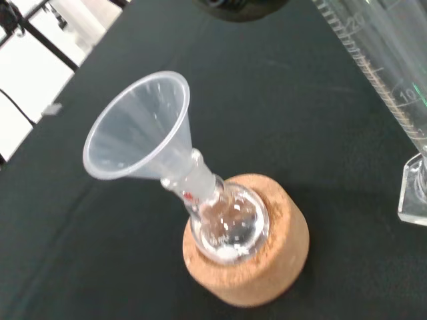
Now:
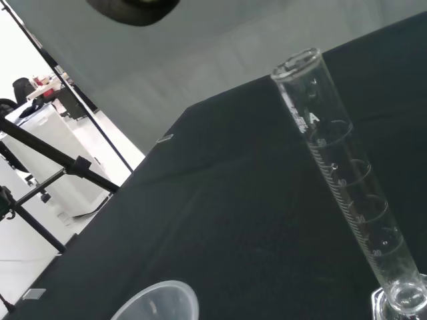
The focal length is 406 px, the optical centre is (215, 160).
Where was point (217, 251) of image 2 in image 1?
[229, 65]
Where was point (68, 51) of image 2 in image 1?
out of view
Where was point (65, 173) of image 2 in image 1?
out of view
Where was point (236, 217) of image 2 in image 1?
[252, 28]
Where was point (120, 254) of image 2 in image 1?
[131, 70]
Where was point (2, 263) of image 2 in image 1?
[29, 89]
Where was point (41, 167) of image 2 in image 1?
out of view
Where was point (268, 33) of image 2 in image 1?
out of view
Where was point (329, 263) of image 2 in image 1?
[347, 73]
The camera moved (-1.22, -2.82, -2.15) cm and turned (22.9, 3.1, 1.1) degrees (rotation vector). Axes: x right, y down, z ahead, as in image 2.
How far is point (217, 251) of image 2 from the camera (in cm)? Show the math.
In image 1: (229, 65)
Lens distortion: small
With the camera's turn undone = (229, 65) rotated by (-22.9, -3.1, -1.1) degrees = (206, 230)
Parallax in y = 230 - 251 = -21 px
Pixels from centre = 230 - 160 = 70 px
Depth = (focal length * move down - pixels from centre * move ahead) / parallax = (406 * (-2.82) - 70 * (-2.15)) / (-21) = (-1144.92 - (-150.5)) / (-21) = -994.42 / (-21) = 47.4 cm
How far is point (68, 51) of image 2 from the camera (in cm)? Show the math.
In image 1: out of view, so can't triangulate
Depth ≈ 232.5 cm
